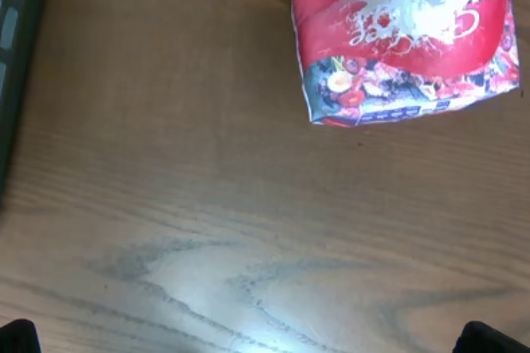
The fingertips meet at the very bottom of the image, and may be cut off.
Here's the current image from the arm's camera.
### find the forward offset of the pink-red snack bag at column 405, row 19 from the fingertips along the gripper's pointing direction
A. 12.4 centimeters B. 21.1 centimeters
B.

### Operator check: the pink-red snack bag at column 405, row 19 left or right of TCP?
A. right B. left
A.

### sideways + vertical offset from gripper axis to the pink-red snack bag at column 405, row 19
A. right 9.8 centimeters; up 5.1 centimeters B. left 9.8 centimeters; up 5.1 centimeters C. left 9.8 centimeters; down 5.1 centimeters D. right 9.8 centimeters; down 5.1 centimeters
A.

